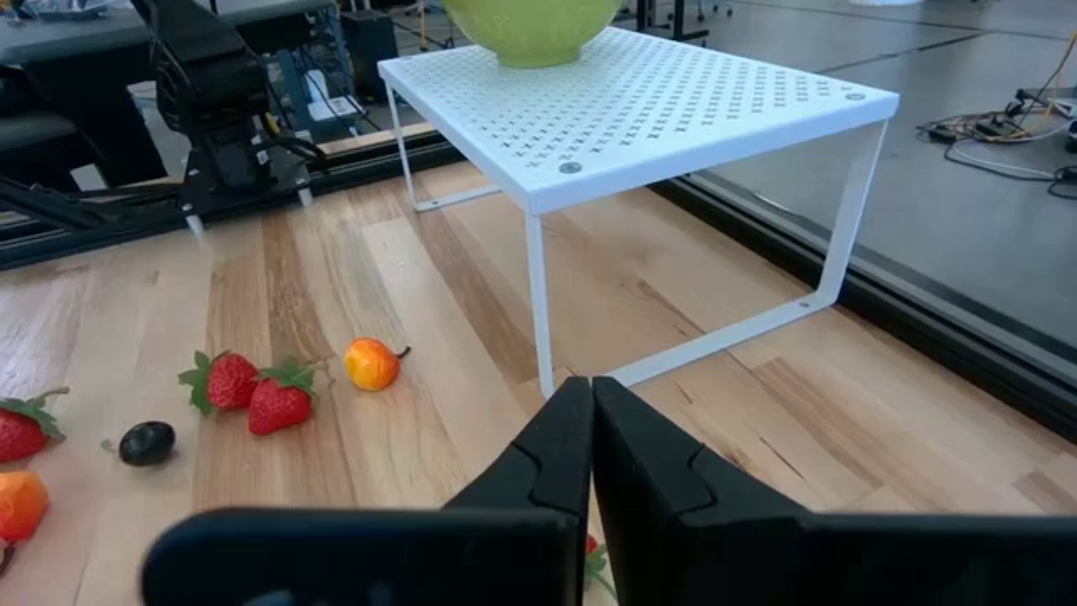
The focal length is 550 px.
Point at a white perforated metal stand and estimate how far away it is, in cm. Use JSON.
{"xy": [578, 132], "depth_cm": 28.0}
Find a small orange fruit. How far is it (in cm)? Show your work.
Location: (372, 362)
Opposite edges: (344, 357), (397, 372)
Size in the image = sqrt((397 - 344)**2 + (372 - 357)**2) = 55 px
Real size ~ 3.3 cm
Distance = focal length * real size / size in the image = 550 * 3.3 / 55 = 33.0 cm
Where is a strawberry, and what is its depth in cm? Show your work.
Location: (27, 423)
Opposite edges: (29, 399), (39, 450)
Size in the image = sqrt((39 - 29)**2 + (450 - 399)**2) = 52 px
Real size ~ 3.0 cm
Distance = focal length * real size / size in the image = 550 * 3.0 / 52 = 31.7 cm
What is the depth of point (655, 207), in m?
0.51
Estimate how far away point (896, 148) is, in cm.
283.2
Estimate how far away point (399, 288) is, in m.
0.43
